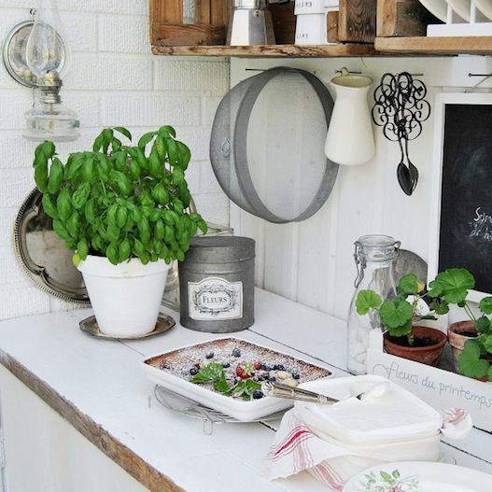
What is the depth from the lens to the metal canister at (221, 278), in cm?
168.0
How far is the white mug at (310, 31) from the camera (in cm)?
145.9
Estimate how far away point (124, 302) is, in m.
1.605
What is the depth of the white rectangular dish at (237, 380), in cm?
140.3
